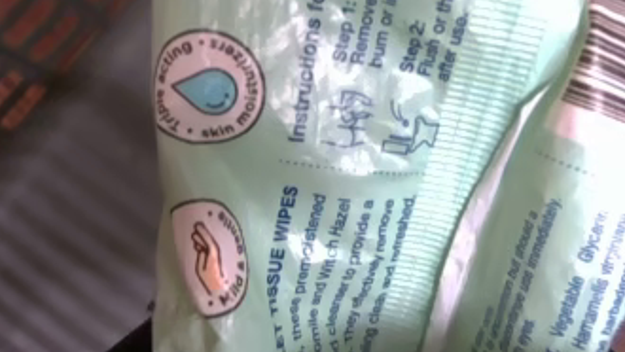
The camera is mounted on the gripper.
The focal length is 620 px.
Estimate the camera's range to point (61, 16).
0.280 metres or so.
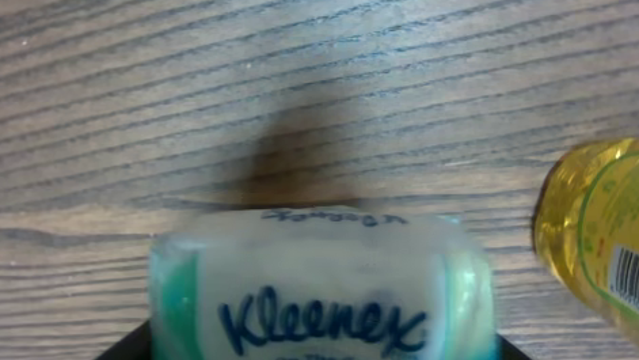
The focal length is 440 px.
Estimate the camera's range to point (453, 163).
0.170 metres or so.
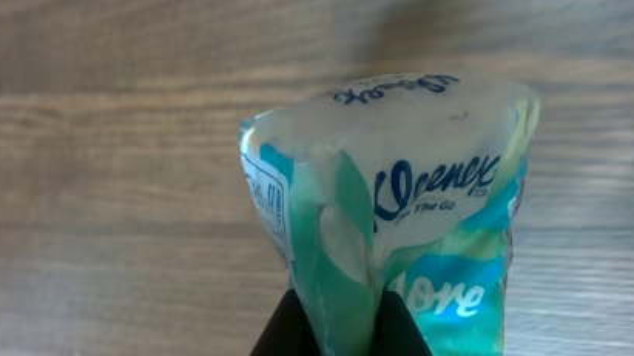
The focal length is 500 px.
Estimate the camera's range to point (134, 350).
0.301 metres or so.
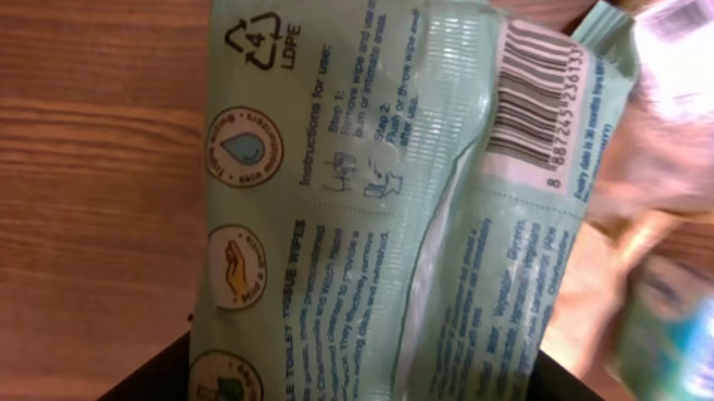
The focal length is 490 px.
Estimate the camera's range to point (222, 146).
0.068 metres or so.
